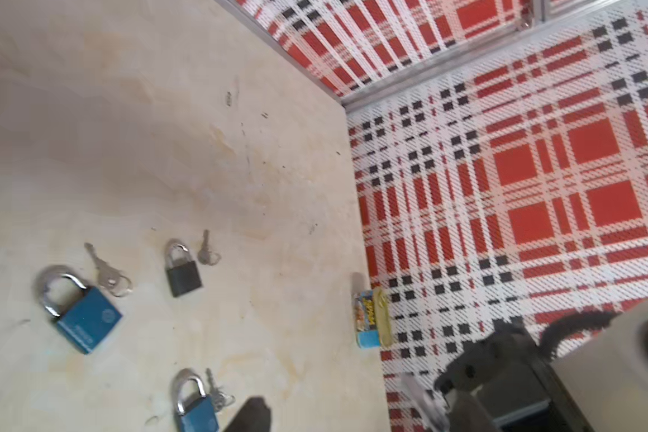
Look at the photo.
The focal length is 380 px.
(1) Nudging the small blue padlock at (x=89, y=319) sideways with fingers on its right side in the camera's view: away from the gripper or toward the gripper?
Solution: away from the gripper
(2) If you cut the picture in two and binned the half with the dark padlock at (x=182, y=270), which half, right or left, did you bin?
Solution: left
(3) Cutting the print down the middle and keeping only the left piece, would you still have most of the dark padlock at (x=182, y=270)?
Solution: yes
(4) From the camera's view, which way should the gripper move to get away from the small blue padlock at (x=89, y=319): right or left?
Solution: right
